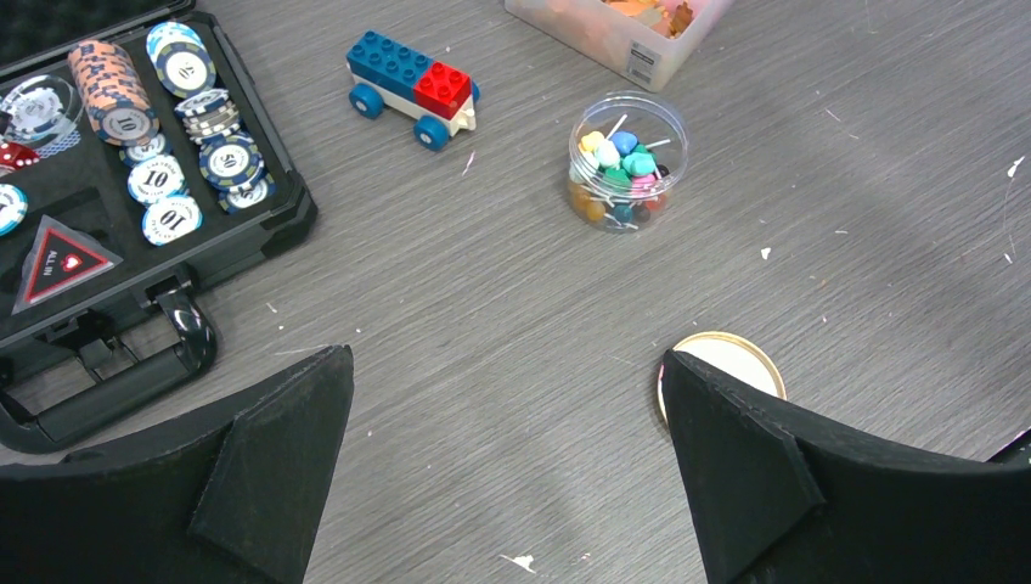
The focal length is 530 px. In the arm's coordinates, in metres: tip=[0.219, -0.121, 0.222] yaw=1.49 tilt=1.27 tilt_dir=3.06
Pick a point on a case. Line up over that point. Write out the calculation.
Case: at (69, 327)
Spot straight below the gripper: (510, 448)
Error right in the picture: about -0.274 m
Error up in the picture: about 0.066 m
Picture right, in the arm's axes = (cos(yaw), sin(yaw)) = (cos(1.49), sin(1.49)) = (0.081, 0.997)
Picture up, in the arm's axes = (-sin(yaw), cos(yaw)) = (-0.997, 0.081)
Move = error right * picture right + error up * picture up = -0.274 * (0.081, 0.997) + 0.066 * (-0.997, 0.081) = (-0.088, -0.268) m
New position = tip + move = (0.219, -0.121) + (-0.088, -0.268) = (0.131, -0.389) m
Distance to move = sqrt((-0.088)^2 + (-0.268)^2) = 0.282 m
Lined up to begin with (within 0.02 m)? 0.282 >= 0.02, so no
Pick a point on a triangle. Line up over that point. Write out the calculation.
Triangle: at (69, 258)
Spot straight below the gripper: (510, 448)
Error right in the picture: about -0.285 m
Error up in the picture: about 0.111 m
Picture right, in the arm's axes = (cos(yaw), sin(yaw)) = (cos(1.49), sin(1.49)) = (0.081, 0.997)
Picture up, in the arm's axes = (-sin(yaw), cos(yaw)) = (-0.997, 0.081)
Move = error right * picture right + error up * picture up = -0.285 * (0.081, 0.997) + 0.111 * (-0.997, 0.081) = (-0.134, -0.275) m
New position = tip + move = (0.219, -0.121) + (-0.134, -0.275) = (0.085, -0.396) m
Distance to move = sqrt((-0.134)^2 + (-0.275)^2) = 0.306 m
Lined up to begin with (within 0.02 m)? 0.306 >= 0.02, so no
